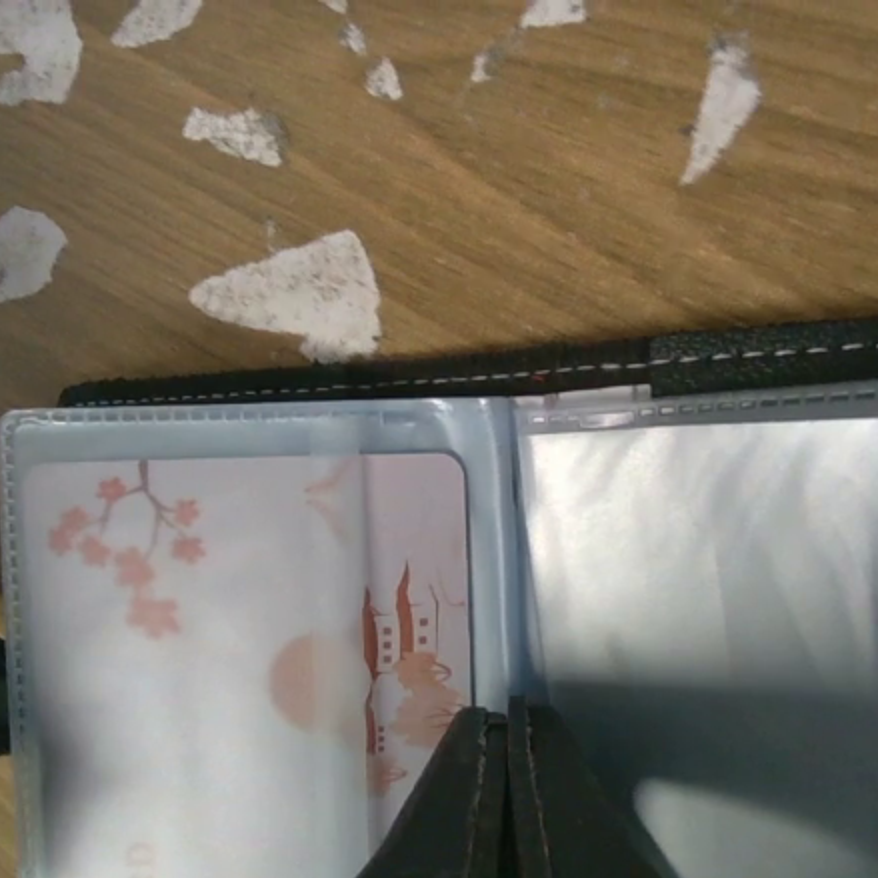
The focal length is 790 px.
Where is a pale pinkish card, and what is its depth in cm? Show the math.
Pixel: (247, 645)
Edges: (26, 711), (468, 701)
Span in the image = sqrt((468 - 26)^2 + (711 - 701)^2) = 442 px
Physical span ≈ 5.5 cm
Depth = focal length * physical span / span in the image = 790 * 5.5 / 442 = 9.8 cm
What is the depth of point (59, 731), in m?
0.097
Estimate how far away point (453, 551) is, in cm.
9.3
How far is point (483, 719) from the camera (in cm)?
8.9
